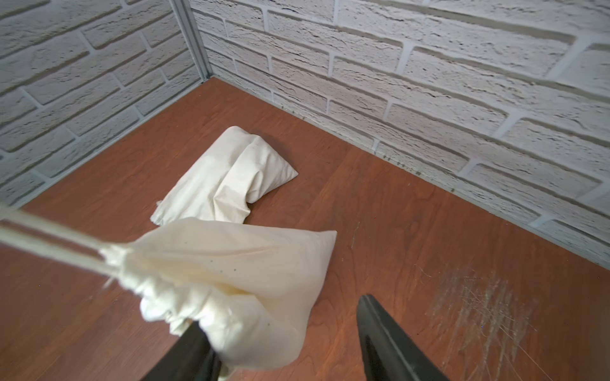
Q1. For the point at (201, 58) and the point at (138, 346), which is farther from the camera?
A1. The point at (201, 58) lies farther out.

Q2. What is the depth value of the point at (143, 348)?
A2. Roughly 31.9 cm.

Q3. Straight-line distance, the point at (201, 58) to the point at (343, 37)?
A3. Around 50.4 cm, point to point.

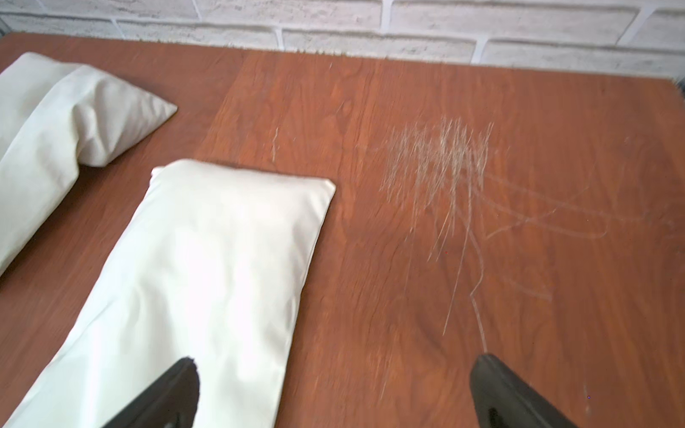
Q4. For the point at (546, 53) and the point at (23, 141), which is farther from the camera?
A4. The point at (546, 53) lies farther out.

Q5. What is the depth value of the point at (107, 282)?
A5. Roughly 23.0 cm.

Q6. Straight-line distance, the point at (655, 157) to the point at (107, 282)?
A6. Around 56.2 cm, point to point.

